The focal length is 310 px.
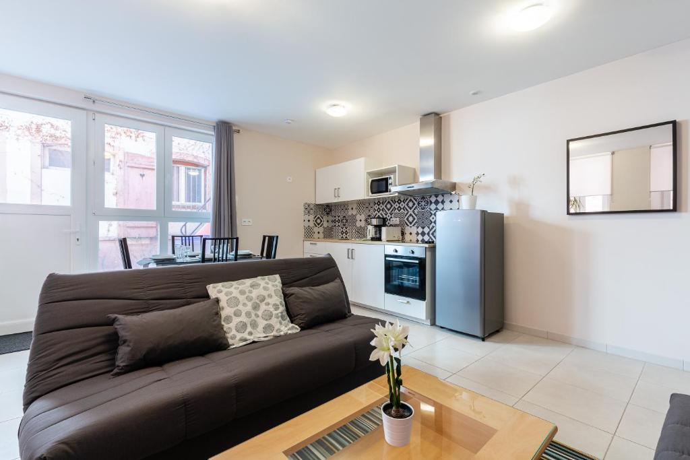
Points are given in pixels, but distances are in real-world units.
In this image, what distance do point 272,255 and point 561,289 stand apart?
10.5 ft

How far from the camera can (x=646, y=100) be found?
264cm

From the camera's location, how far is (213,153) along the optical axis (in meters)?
4.38

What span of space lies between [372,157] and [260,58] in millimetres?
2568

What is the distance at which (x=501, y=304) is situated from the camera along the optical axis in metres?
3.43

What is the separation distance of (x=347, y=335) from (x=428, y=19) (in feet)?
7.58

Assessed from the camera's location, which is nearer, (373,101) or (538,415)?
(538,415)

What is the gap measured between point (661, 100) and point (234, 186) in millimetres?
4648

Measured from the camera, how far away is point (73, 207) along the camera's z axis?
3.52 metres

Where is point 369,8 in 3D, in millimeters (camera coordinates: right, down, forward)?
(171, -1540, 2141)

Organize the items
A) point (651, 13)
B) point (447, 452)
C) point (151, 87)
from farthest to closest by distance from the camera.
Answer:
1. point (151, 87)
2. point (651, 13)
3. point (447, 452)

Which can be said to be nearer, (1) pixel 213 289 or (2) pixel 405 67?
(1) pixel 213 289

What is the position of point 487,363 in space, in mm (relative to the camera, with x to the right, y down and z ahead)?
(1199, 1123, 2594)

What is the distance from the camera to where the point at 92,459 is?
1032mm

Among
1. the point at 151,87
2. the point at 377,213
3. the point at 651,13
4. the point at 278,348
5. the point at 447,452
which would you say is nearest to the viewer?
the point at 447,452

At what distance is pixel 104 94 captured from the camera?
357cm

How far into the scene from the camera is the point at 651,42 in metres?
2.51

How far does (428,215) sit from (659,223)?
2228mm

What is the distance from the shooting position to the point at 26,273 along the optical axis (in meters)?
3.33

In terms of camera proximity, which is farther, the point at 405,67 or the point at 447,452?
the point at 405,67

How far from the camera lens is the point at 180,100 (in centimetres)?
369

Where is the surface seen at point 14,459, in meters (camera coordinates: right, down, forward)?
(-1.59, 1.11, 1.49)

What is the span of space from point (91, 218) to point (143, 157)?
0.96 metres
